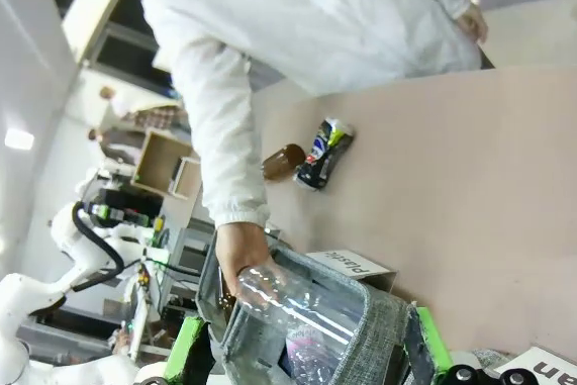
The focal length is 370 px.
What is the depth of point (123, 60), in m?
4.840
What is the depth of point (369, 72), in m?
0.609
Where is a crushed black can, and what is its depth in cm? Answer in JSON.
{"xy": [334, 136], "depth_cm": 61.9}
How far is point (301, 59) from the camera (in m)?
0.622
